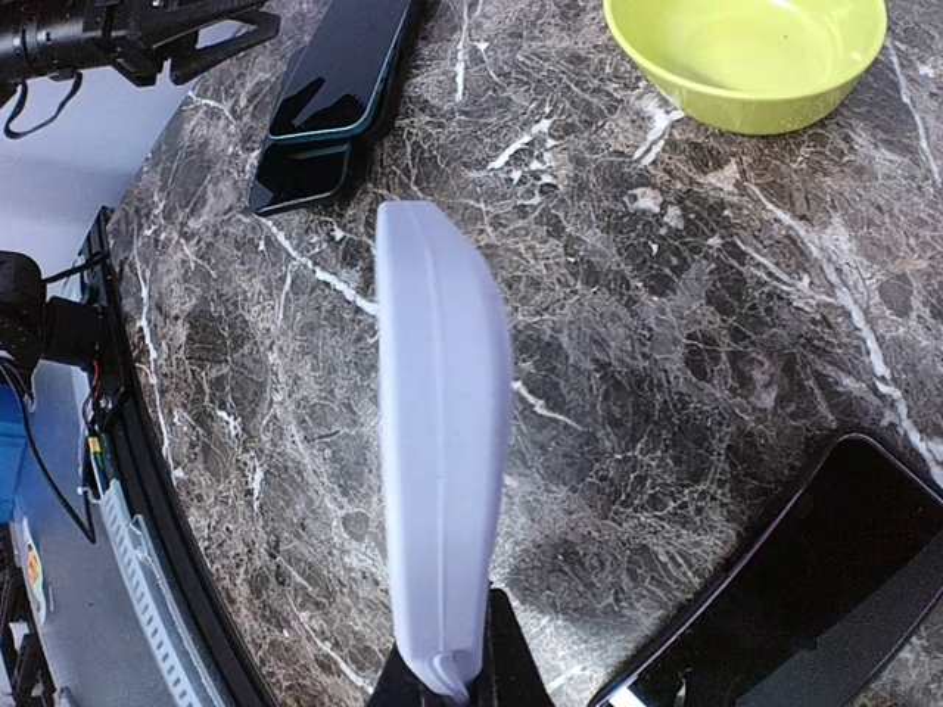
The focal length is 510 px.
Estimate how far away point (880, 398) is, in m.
0.137
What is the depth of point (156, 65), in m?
0.237
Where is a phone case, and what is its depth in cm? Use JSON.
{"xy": [438, 486], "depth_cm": 4.9}
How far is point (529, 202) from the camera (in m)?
0.222
